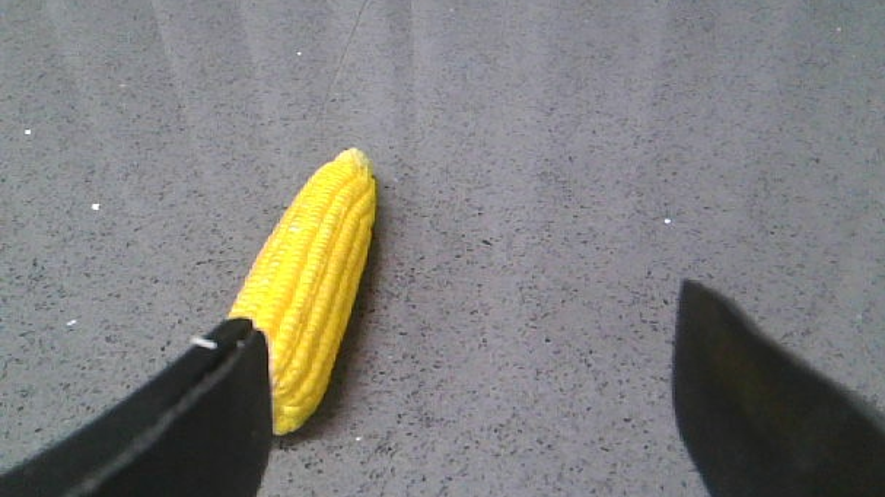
Only counting the approach direction, the corn at (296, 296) is forward of the fingertip plane by 16.9 centimeters.
To line the gripper up with the corn at (296, 296), it needs to move 7.5 centimeters to the left.
